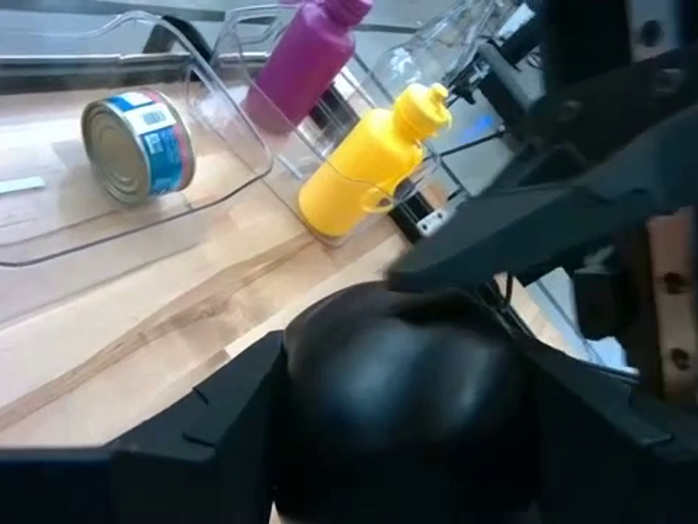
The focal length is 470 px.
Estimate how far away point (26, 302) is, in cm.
31.0
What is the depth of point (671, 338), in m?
0.123
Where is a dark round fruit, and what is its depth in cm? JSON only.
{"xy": [396, 386], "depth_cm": 7.8}
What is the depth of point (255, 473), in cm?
7.5
